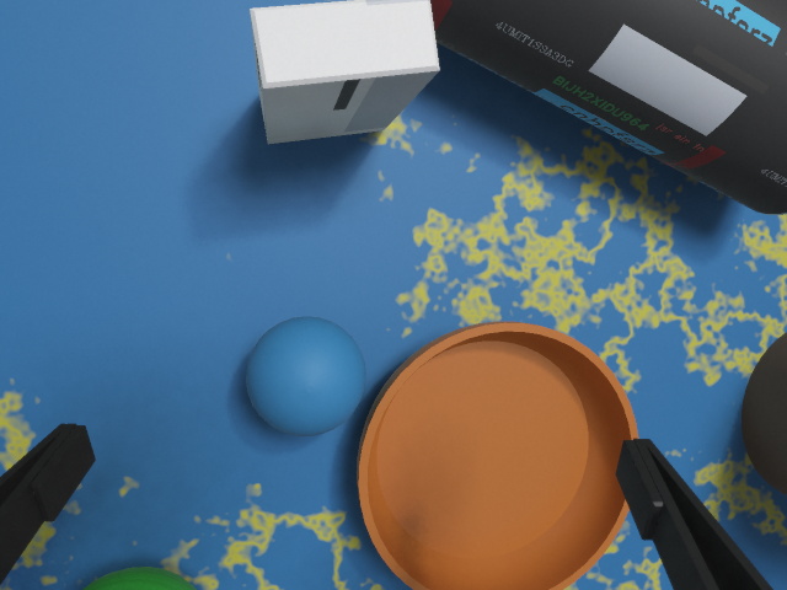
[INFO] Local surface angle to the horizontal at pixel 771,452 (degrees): 86
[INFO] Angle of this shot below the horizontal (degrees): 78
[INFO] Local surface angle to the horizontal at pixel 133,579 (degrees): 90
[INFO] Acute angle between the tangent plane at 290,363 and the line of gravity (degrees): 61
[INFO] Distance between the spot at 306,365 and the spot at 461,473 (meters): 0.069
